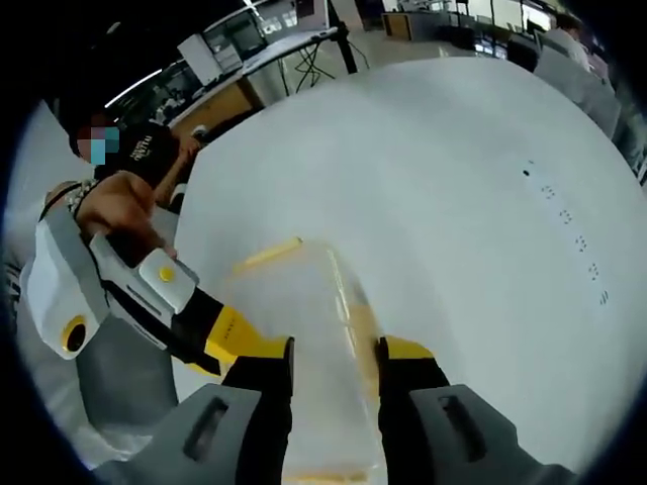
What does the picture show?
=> A wide-angle view past two dark gripper jaws shows a clear, flat item with yellowish edges on a big white table, with a hand-held yellow, white and black device at the left and people in the background.
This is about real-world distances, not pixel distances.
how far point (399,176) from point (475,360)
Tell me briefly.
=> The real-world distance between point (399,176) and point (475,360) is approximately 217mm.
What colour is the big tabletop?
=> The big tabletop is white.
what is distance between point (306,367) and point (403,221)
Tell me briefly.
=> Going straight from point (306,367) to point (403,221) covers 176mm.
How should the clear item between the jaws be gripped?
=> Close the jaws gently on its edge, as it looks thin and could bend or slip.
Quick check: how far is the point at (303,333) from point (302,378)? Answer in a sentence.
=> The distance separating the point at (303,333) and point (302,378) is roughly 45mm.
